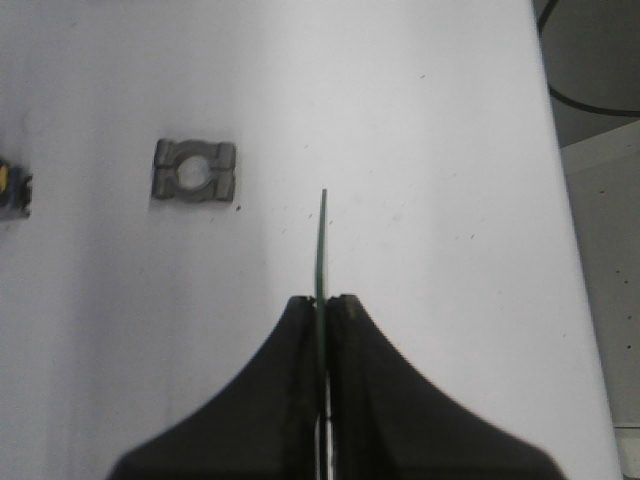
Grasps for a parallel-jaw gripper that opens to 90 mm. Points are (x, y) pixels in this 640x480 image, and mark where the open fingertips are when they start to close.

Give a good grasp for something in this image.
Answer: [[193, 219], [200, 130]]

